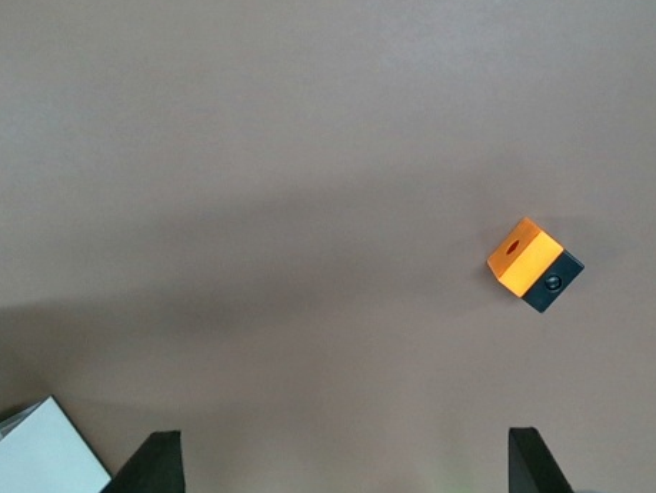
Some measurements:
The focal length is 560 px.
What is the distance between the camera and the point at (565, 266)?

roughly 57.4cm

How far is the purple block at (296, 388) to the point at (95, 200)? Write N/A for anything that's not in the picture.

N/A

